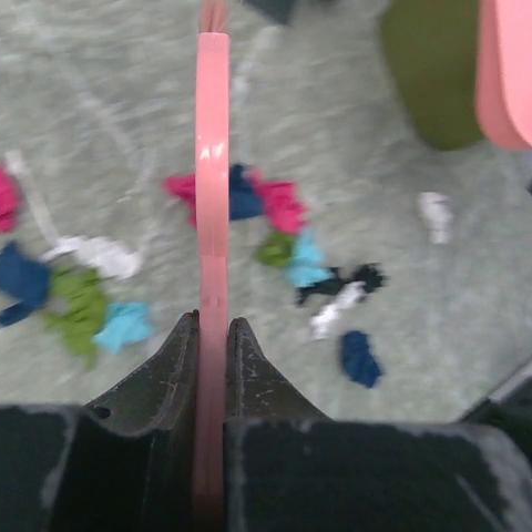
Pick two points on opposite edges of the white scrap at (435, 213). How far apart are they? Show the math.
Actual size ≈ 6.3 cm
Opposite edges: (430, 192), (443, 243)
Apparent size = √((443 − 430)² + (243 − 192)²) = 53 px
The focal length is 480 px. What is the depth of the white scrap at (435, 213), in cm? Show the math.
Distance from the camera = focal length × actual size / apparent size = 480 × 6.3 / 53 = 57.1 cm
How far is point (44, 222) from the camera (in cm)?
39.7
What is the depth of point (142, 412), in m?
0.077
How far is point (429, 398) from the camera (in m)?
0.529
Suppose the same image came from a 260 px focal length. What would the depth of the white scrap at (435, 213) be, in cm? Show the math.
Distance from the camera = focal length × actual size / apparent size = 260 × 6.3 / 53 = 30.9 cm
